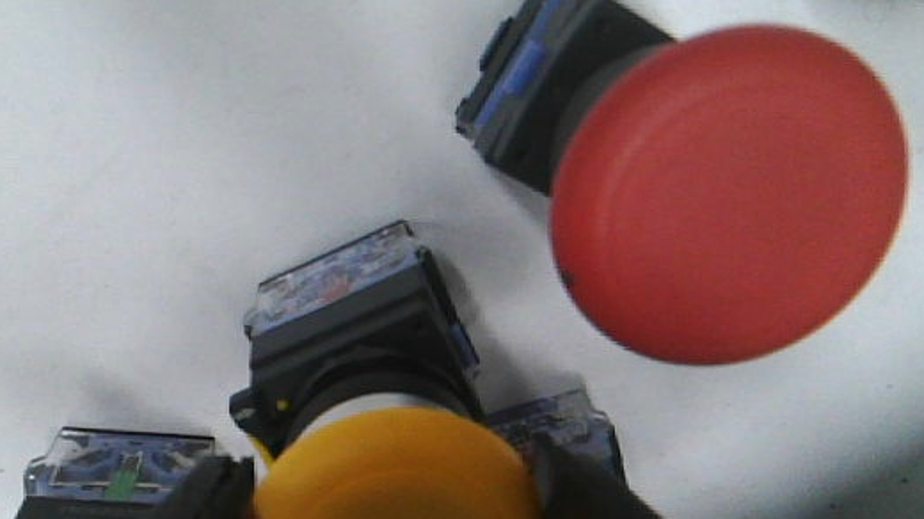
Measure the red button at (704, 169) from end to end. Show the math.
Physical size: about 3.7 cm
Opposite edges: (617, 82), (842, 307)
Size in pixels = sqrt((842 - 617)^2 + (307 - 82)^2) = 318 px
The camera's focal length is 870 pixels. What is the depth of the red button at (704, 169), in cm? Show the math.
Depth = focal length * physical size / size in pixels = 870 * 3.7 / 318 = 10.1 cm
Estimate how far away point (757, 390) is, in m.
0.193
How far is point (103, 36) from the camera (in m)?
0.155
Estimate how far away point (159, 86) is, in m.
0.159
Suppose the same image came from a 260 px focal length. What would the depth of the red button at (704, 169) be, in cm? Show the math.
Depth = focal length * physical size / size in pixels = 260 * 3.7 / 318 = 3.0 cm
